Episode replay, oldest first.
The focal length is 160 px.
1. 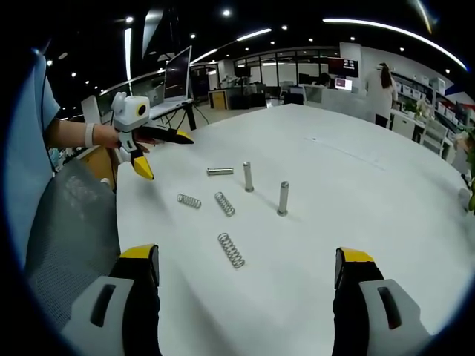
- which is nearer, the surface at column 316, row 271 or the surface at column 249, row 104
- Going with the surface at column 316, row 271.
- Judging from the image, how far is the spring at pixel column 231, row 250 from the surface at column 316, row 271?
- Around 11.3 cm.
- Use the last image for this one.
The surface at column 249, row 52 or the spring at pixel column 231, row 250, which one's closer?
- The spring at pixel column 231, row 250.
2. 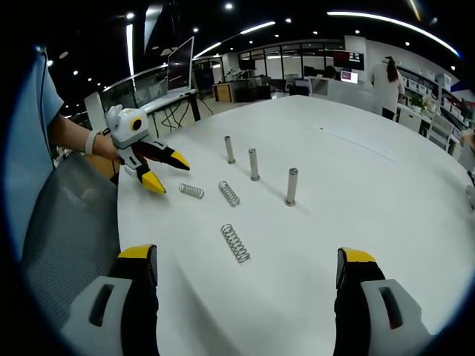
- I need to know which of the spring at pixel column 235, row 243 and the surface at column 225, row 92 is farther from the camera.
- The surface at column 225, row 92 is further away.
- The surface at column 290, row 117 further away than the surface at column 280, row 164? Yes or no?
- yes
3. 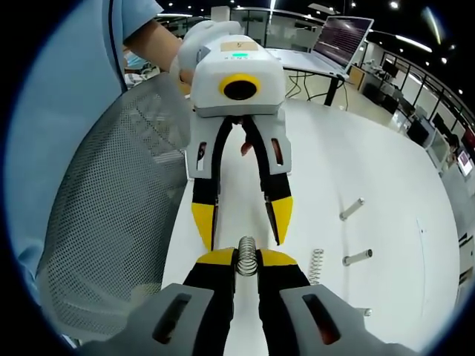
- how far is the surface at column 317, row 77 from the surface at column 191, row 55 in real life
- Roughly 439.4 cm in a straight line.
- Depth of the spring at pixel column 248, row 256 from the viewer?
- Looks like 10.6 cm.
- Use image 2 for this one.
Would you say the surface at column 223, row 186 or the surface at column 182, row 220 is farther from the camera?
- The surface at column 223, row 186 is more distant.
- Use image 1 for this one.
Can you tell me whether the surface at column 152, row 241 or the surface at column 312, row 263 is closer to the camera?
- The surface at column 312, row 263 is closer.
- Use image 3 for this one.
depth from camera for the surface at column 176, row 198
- The depth is 27.3 cm.
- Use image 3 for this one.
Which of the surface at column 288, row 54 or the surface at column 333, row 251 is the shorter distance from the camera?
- The surface at column 333, row 251 is nearer.
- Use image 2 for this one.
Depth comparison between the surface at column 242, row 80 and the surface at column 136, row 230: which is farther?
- The surface at column 242, row 80 is further away.
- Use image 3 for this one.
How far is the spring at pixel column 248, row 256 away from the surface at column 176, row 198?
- Best guess: 21.2 cm.
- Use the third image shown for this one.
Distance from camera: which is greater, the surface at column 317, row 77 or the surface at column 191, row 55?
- the surface at column 317, row 77
